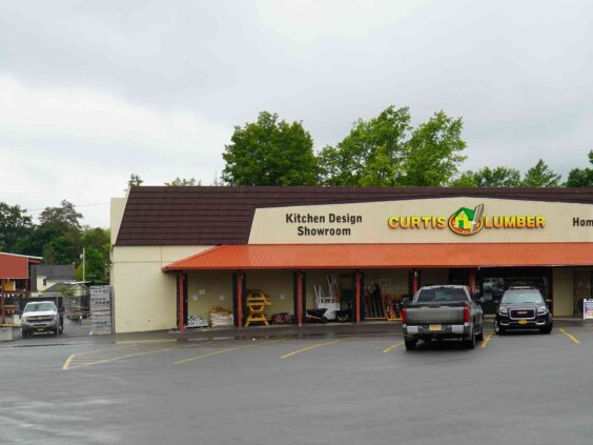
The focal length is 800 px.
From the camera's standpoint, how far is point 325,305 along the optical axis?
1450 inches

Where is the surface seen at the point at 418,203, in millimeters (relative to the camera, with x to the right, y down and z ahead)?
(5730, -894, 38464)

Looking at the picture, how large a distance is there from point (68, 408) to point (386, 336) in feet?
54.5

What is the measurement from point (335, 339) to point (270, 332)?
480 cm

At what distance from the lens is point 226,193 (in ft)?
122

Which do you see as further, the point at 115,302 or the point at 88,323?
the point at 88,323

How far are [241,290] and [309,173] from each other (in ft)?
112

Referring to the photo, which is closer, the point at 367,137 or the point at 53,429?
the point at 53,429

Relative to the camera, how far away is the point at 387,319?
37.1 m

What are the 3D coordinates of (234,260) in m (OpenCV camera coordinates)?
(-2.63, 1.62, 34.12)

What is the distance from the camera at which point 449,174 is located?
6864 cm

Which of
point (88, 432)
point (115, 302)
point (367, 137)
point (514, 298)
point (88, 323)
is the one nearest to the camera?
point (88, 432)

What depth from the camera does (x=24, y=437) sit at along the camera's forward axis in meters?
10.8

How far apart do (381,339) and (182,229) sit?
41.2ft

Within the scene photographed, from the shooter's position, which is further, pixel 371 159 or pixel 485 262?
pixel 371 159

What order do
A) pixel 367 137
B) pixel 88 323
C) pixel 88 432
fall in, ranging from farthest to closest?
pixel 367 137
pixel 88 323
pixel 88 432

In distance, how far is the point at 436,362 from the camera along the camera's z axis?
18889 millimetres

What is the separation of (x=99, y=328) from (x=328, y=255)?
1065 centimetres

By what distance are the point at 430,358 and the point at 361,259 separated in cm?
1563

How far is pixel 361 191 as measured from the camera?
3824cm

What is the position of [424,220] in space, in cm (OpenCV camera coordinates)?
(598, -10, 3852)

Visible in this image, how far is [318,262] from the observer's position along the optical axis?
34.6m

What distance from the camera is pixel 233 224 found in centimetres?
3670
